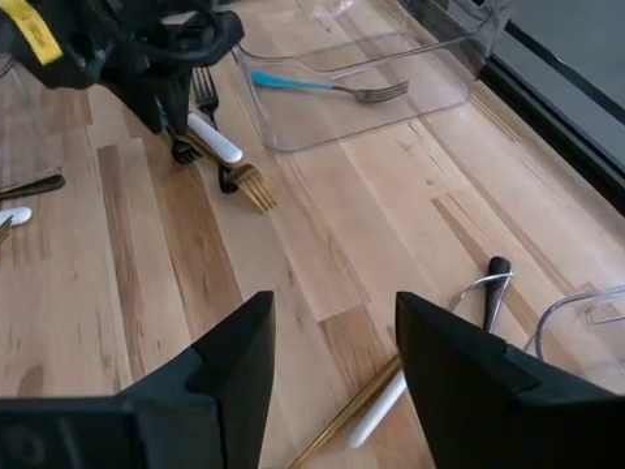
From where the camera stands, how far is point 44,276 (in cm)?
32.8

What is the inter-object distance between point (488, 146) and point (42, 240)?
1.349 feet

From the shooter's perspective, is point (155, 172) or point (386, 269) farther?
point (155, 172)

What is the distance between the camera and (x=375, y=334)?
0.302 m

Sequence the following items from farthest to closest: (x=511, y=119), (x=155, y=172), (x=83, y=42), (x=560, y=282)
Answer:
(x=511, y=119)
(x=155, y=172)
(x=560, y=282)
(x=83, y=42)

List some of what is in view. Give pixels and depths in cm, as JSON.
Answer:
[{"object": "teal-handled fork", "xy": [326, 86], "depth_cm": 46.0}]

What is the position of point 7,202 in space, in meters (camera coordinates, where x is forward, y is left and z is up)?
(0.369, 0.275, 0.029)

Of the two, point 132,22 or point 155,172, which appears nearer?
point 132,22

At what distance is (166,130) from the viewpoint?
42.0 centimetres

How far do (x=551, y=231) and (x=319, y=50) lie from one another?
0.323 m

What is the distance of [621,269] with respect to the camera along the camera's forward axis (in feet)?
1.086

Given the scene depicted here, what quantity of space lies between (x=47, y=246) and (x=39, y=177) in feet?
0.275

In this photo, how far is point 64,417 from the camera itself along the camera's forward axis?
0.034 meters

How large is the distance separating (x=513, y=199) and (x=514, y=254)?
0.188 feet

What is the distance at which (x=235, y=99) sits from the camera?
45.0 centimetres

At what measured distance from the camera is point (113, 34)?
0.282 metres

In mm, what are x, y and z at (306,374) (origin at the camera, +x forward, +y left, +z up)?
(286, 4, -95)

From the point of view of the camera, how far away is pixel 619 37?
2.070 meters
